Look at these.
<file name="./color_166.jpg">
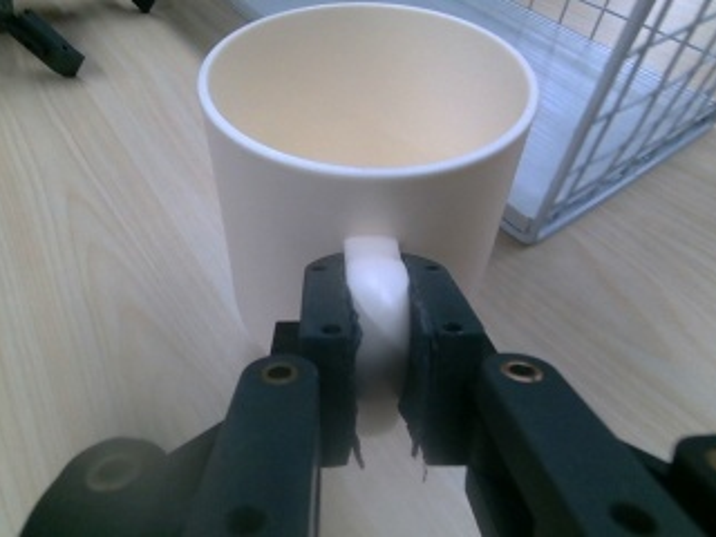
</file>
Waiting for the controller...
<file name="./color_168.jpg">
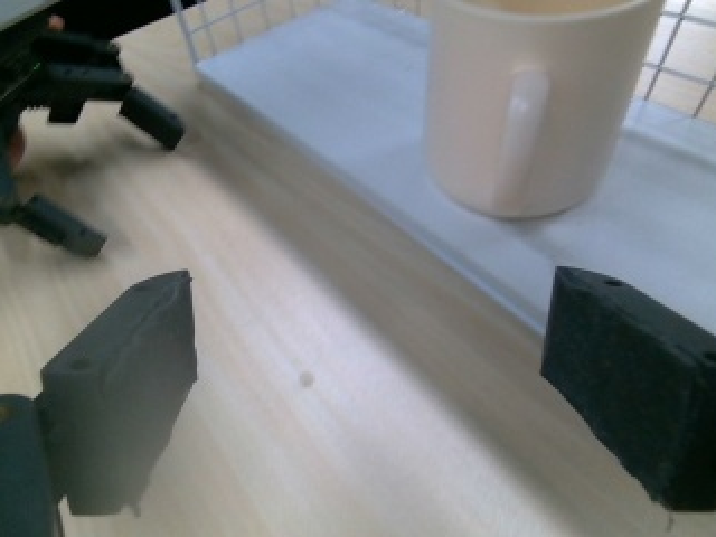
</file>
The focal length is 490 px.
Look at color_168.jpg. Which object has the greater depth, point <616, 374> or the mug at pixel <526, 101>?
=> The mug at pixel <526, 101>.
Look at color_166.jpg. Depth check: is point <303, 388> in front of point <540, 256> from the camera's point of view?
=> Yes.
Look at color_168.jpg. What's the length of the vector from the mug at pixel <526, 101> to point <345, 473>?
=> 14.5 centimetres.
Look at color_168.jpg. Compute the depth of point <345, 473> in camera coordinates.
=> 17.4 centimetres.
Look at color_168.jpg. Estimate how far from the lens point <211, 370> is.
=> 20.5 centimetres.
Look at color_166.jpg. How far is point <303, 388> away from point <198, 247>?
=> 17.5 centimetres.
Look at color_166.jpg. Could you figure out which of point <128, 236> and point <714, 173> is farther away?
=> Point <714, 173>.
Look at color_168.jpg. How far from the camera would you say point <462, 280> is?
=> 22.5 centimetres.
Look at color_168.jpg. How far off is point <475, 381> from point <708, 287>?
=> 9.7 centimetres.
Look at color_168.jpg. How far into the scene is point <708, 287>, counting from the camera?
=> 19.6 centimetres.
